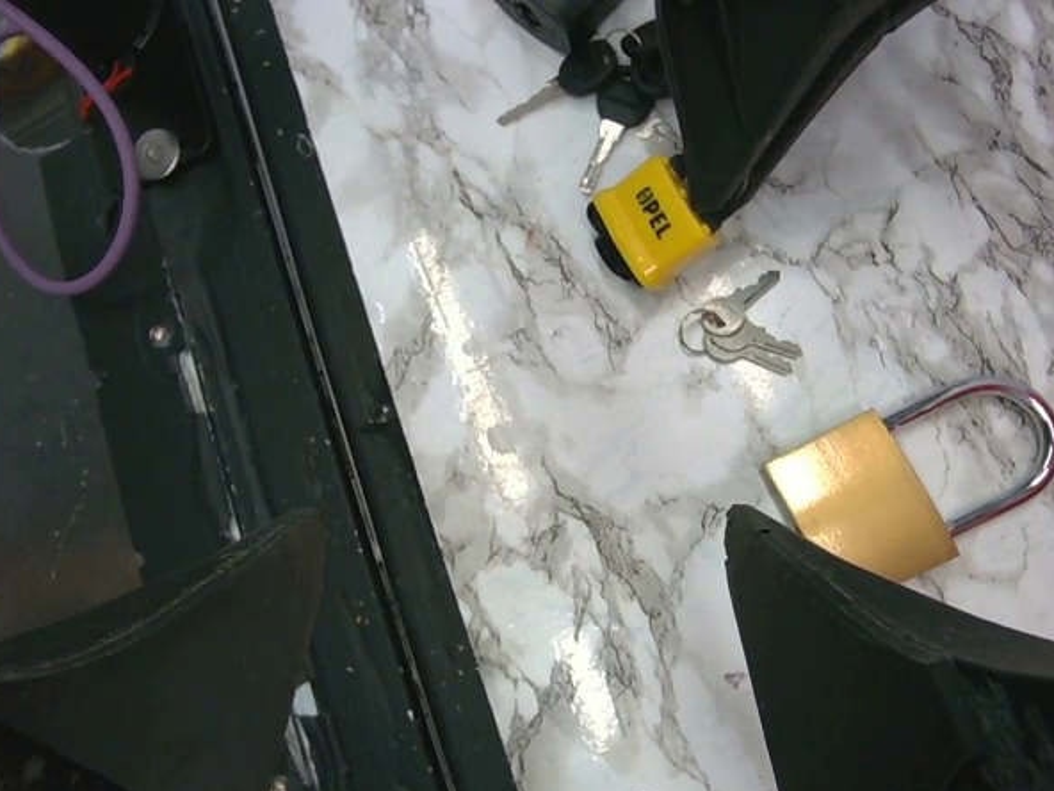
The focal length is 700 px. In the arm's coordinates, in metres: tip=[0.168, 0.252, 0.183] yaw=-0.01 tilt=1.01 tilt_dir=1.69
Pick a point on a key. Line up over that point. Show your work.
Key: pixel (590, 66)
Going straight down, the gripper lands at: (614, 522)
Error right in the image ≈ -0.005 m
Error up in the image ≈ 0.213 m
Image right, in the arm's axes = (cos(yaw), sin(yaw)) = (cos(-0.01), sin(-0.01)) = (1.000, -0.010)
Image up, in the arm's axes = (-sin(yaw), cos(yaw)) = (0.010, 1.000)
Move = error right × image right + error up × image up = -0.005 × (1.000, -0.010) + 0.213 × (0.010, 1.000) = (-0.003, 0.213) m
Target = tip + move = (0.168, 0.252) + (-0.003, 0.213) = (0.165, 0.465) m
Length of the move = √((-0.003)² + 0.213²) = 0.213 m
Lined up before moving (within 0.02 m)? 0.213 ≥ 0.02, so no
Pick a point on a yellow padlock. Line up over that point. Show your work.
Yellow padlock: pixel (851, 490)
Going straight down, the gripper lands at: (614, 522)
Error right in the image ≈ 0.098 m
Error up in the image ≈ 0.012 m
Image right, in the arm's axes = (cos(yaw), sin(yaw)) = (cos(-0.01), sin(-0.01)) = (1.000, -0.010)
Image up, in the arm's axes = (-sin(yaw), cos(yaw)) = (0.010, 1.000)
Move = error right × image right + error up × image up = 0.098 × (1.000, -0.010) + 0.012 × (0.010, 1.000) = (0.098, 0.011) m
Target = tip + move = (0.168, 0.252) + (0.098, 0.011) = (0.266, 0.263) m
Length of the move = √(0.098² + 0.011²) = 0.099 m
Lined up before moving (within 0.02 m)? 0.099 ≥ 0.02, so no
